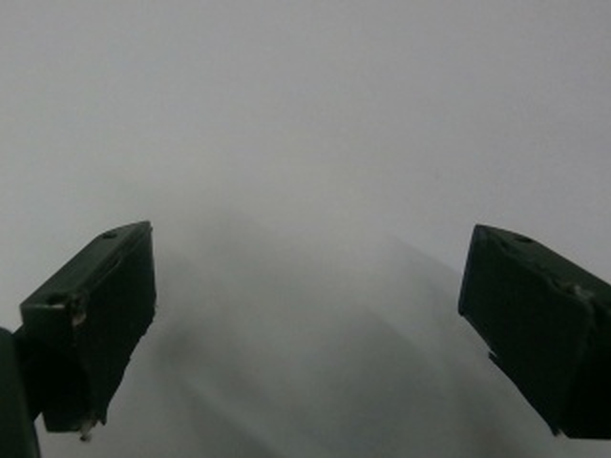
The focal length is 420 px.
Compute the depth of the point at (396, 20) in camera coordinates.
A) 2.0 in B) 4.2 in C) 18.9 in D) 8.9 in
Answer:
D
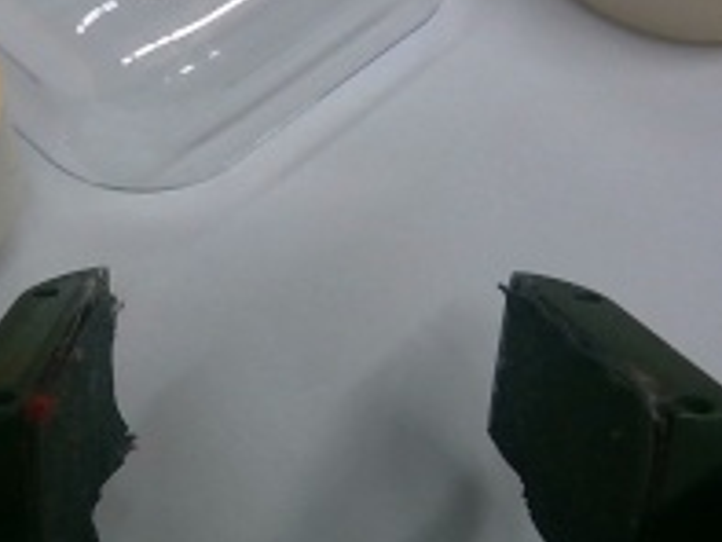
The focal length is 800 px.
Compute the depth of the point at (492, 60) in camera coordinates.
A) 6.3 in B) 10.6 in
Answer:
A
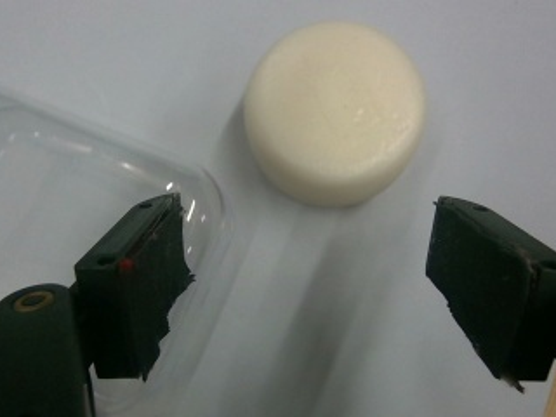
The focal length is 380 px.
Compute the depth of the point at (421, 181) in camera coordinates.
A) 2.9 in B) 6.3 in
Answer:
B
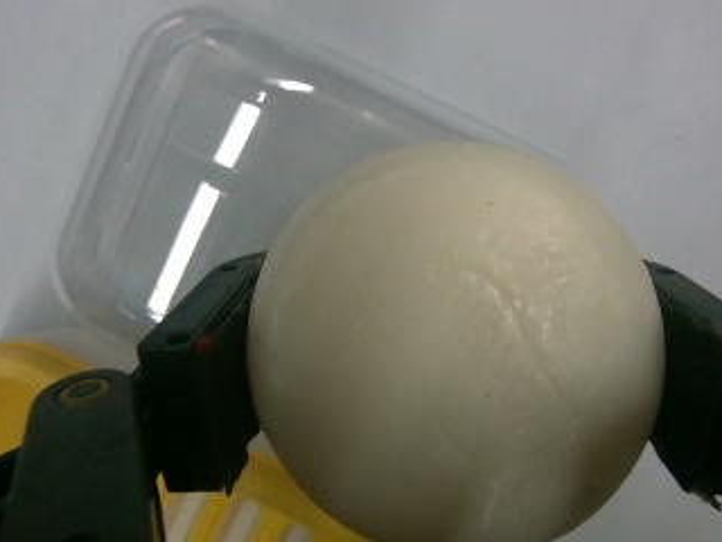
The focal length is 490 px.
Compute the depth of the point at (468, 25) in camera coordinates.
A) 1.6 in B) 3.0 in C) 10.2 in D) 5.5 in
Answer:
D
